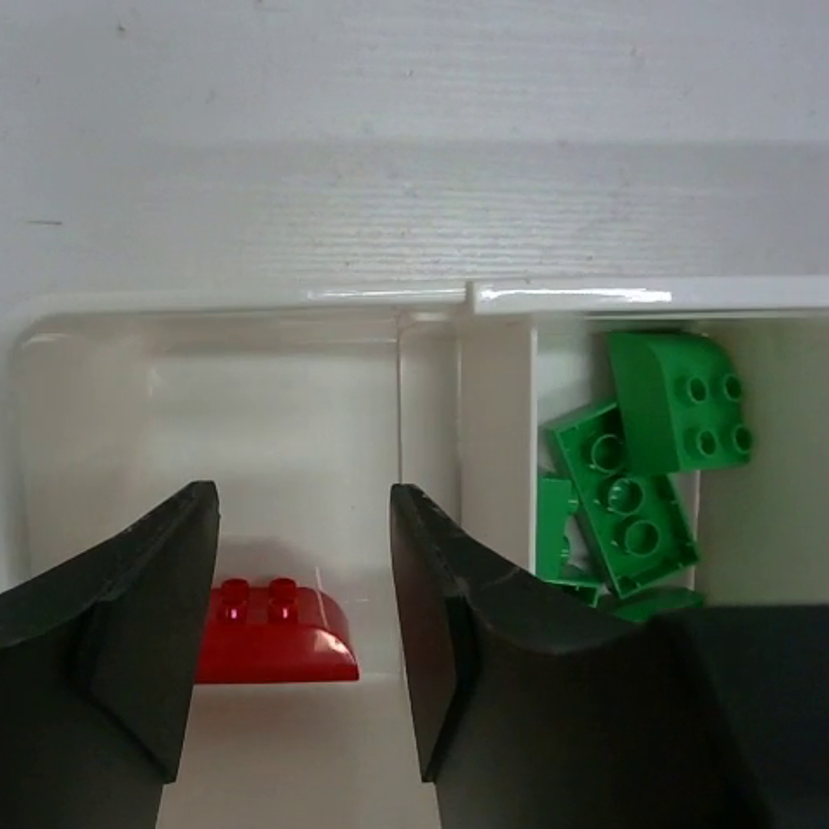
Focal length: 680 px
Prompt: Do you know how wide the green brick at (677,387) is?
Response: approximately 0.037m

Prompt: Depth reading at the green brick at (677,387)?
Response: approximately 0.199m

